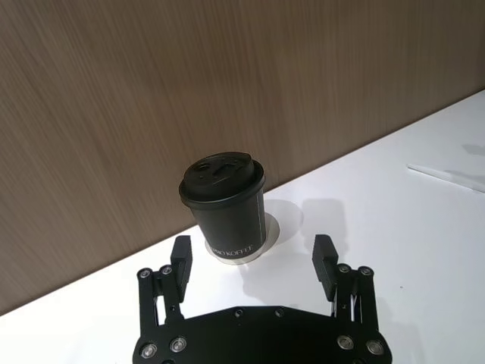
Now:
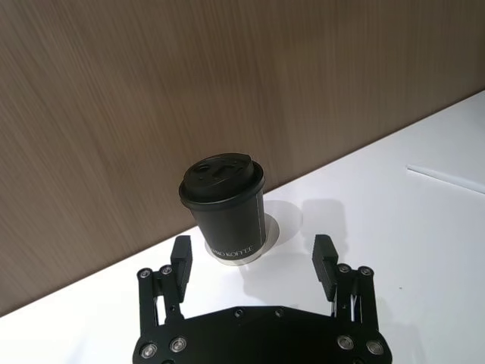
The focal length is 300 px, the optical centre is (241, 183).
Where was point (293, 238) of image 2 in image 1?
[293, 237]
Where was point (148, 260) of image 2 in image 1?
[148, 259]
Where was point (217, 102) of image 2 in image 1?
[217, 101]
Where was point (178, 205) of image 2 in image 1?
[178, 204]
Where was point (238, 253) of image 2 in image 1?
[238, 252]
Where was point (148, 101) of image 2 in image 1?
[148, 99]
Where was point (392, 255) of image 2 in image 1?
[393, 255]
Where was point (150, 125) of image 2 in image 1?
[150, 124]
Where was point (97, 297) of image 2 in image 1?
[97, 296]
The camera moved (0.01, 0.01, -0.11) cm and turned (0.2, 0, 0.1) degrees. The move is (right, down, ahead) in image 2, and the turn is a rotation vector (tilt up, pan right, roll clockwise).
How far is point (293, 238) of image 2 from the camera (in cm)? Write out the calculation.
Match in image 1: (293, 237)
Lens distortion: small
Corrected for the turn = (293, 237) rotated by (-0.2, 0, -0.1) degrees = (293, 238)
Shift in x = 293 − 293 = 0 px, too small to triangulate
Depth ≈ 34.6 cm
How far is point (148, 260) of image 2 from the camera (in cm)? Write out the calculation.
Match in image 1: (148, 259)
Lens distortion: small
Corrected for the turn = (148, 259) rotated by (-0.2, 0, -0.1) degrees = (148, 260)
Shift in x = 148 − 148 = 0 px, too small to triangulate
Depth ≈ 37.1 cm
